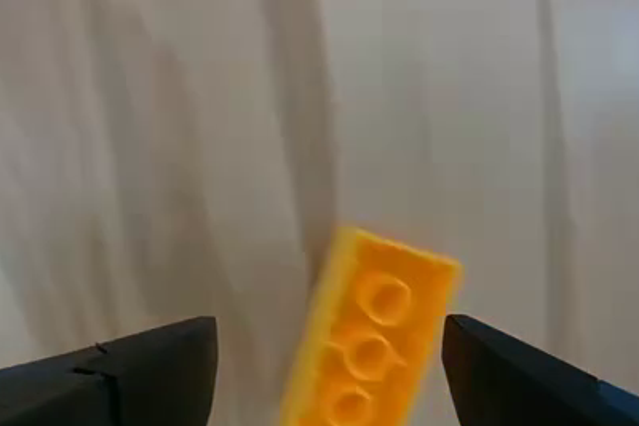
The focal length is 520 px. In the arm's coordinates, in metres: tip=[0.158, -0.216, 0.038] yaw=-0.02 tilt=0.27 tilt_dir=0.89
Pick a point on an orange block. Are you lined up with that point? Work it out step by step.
Orange block: at (368, 350)
Going straight down, the gripper lands at: (293, 294)
Offset right in the picture: about 0.015 m
Offset up in the picture: about -0.011 m
Picture right, in the arm's axes = (cos(yaw), sin(yaw)) = (cos(-0.02), sin(-0.02)) = (1.000, -0.020)
Picture up, in the arm's axes = (-sin(yaw), cos(yaw)) = (0.020, 1.000)
Move = offset right * picture right + offset up * picture up = 0.015 * (1.000, -0.020) + (-0.011) * (0.020, 1.000) = (0.015, -0.011) m
Target = tip + move = (0.158, -0.216) + (0.015, -0.011) = (0.173, -0.227) m
Length of the move = sqrt(0.015^2 + (-0.011)^2) = 0.019 m
Lined up (within 0.02 m)? 0.019 < 0.02, so yes
